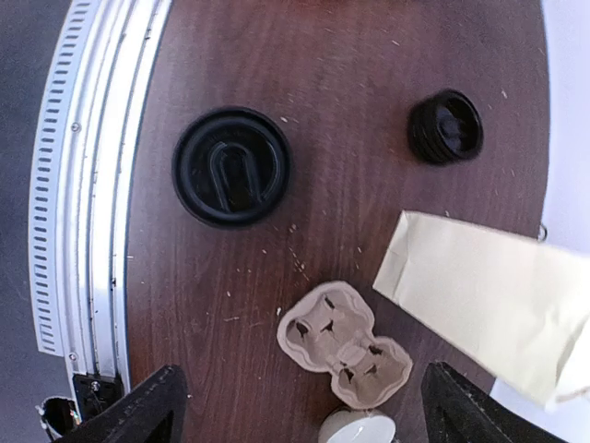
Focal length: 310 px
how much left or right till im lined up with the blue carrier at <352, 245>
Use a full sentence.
I don't see any blue carrier in this image.

